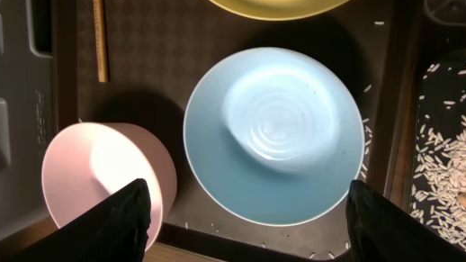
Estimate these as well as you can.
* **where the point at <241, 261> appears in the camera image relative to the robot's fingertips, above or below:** Below
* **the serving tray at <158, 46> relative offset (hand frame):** Left: 3.0 inches; up: 0.3 inches; forward: 7.0 inches
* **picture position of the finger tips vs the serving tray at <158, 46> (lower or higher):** Lower
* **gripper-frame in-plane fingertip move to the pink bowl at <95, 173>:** Left: 5.9 inches; down: 4.6 inches
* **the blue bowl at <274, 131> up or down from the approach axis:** Down
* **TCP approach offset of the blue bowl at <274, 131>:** 5.2 inches
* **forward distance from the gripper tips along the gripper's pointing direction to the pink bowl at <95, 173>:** 6.3 inches
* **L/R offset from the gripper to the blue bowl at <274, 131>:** Right: 0.9 inches
